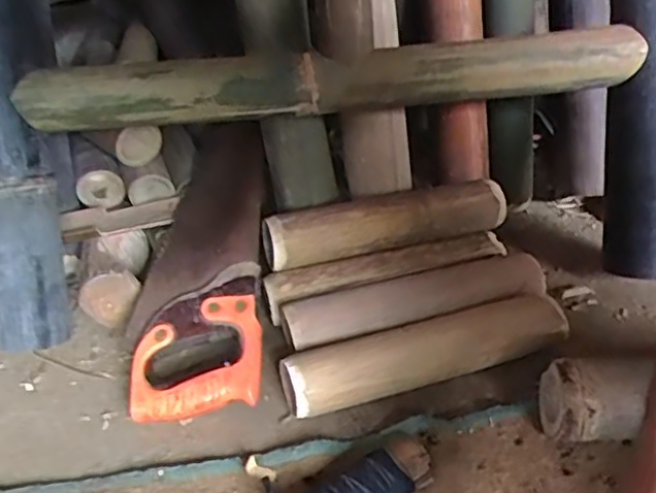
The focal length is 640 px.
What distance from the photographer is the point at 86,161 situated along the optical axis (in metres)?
0.745

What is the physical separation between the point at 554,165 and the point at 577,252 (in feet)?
0.425

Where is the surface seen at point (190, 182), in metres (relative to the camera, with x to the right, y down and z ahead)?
(-0.153, -0.072, 0.714)

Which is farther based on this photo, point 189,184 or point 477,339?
point 189,184

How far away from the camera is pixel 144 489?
504mm

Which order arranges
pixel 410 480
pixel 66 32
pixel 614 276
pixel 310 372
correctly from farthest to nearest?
pixel 66 32 → pixel 614 276 → pixel 310 372 → pixel 410 480

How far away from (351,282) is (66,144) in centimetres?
36.2

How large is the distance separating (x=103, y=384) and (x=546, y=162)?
0.613 m

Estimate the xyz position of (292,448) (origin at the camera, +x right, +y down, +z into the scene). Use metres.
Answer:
(-0.029, 0.166, 0.525)

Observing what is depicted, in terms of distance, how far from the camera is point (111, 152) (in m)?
0.733

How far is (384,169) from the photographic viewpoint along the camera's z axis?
2.311ft

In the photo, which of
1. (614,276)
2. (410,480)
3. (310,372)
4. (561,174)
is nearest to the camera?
(410,480)

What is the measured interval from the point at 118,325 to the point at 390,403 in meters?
0.291

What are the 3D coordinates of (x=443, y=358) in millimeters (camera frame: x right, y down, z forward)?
(102, 99, 568)

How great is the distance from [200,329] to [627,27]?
0.506 m

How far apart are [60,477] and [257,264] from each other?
252mm

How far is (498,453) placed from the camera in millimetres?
523

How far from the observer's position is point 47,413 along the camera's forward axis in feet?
1.917

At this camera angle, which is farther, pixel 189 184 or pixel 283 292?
pixel 189 184

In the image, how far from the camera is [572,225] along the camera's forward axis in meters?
0.814

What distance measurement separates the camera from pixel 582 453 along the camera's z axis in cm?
51.7

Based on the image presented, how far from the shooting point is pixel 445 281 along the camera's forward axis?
2.075ft

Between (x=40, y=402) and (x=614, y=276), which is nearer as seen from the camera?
(x=40, y=402)
